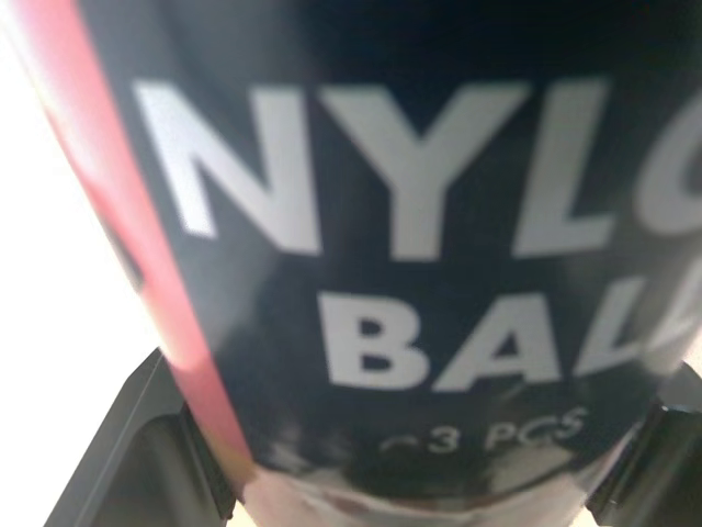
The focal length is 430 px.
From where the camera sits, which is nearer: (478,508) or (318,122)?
(318,122)

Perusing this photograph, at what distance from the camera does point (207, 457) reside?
0.066m

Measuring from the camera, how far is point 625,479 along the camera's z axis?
64 millimetres

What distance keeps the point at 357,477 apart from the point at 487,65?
0.060m

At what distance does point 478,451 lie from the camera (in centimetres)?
6.3

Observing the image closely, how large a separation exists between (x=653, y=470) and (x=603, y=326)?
0.027 meters

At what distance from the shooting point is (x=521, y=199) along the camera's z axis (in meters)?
0.042

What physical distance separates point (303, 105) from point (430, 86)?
0.038 feet

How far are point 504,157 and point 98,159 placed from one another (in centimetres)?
4.5

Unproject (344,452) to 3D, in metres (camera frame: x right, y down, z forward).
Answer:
(-0.001, 0.029, 0.064)

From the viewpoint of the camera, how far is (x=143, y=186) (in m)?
0.049

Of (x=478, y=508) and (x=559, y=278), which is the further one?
(x=478, y=508)

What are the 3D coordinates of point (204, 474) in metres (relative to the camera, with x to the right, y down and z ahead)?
(-0.023, 0.033, 0.067)

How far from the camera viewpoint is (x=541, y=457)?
0.064 meters

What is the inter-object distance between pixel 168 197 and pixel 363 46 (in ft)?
0.088

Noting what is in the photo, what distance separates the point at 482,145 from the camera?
0.040 metres

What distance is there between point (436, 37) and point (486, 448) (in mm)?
55

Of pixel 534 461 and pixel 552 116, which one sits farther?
pixel 534 461

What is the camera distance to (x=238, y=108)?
0.040 m

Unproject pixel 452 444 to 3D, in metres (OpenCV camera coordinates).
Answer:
(0.015, 0.026, 0.062)

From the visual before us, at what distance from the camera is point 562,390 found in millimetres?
58
